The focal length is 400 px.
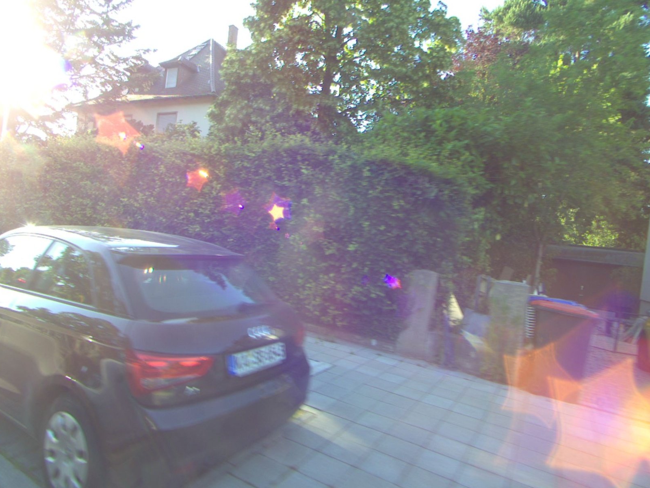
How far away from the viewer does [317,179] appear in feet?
20.4

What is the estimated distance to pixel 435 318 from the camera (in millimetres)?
5689

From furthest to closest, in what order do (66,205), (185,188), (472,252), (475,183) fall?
(66,205)
(472,252)
(185,188)
(475,183)

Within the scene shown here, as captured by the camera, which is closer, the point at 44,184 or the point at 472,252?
the point at 472,252

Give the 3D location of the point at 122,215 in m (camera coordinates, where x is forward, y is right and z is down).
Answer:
(8.58, -4.38, -0.60)

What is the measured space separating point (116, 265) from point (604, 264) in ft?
74.6

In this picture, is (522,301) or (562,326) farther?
(522,301)

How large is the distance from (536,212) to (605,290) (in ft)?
49.5

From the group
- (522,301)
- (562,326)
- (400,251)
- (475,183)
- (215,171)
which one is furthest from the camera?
(215,171)

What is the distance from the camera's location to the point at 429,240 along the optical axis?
19.3ft

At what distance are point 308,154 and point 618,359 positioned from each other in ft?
22.0

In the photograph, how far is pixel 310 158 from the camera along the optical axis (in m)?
6.39

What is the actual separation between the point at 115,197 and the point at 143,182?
3.20ft

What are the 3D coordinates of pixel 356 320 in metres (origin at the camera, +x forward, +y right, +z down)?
(6.00, 0.48, 1.10)

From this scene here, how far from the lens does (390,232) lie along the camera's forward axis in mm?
5696

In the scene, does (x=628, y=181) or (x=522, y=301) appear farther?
(x=628, y=181)

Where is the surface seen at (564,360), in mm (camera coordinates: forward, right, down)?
(4605, 2733, 1277)

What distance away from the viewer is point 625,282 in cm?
1675

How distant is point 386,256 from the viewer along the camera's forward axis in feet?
18.7

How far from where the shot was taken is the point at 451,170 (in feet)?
19.7

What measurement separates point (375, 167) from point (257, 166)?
210cm

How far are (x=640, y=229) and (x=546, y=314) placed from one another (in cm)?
2439

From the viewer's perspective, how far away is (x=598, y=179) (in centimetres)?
779
